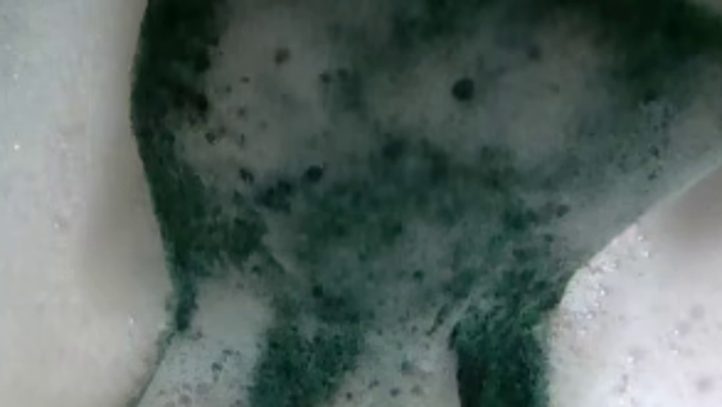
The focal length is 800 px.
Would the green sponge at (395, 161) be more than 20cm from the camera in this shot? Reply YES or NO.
NO
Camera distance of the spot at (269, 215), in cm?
11.4cm
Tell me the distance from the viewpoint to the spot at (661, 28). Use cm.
9.9cm
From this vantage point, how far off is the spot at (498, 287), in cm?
12.0cm
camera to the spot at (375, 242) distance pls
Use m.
0.113m
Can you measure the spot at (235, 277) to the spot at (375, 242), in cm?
2.4cm
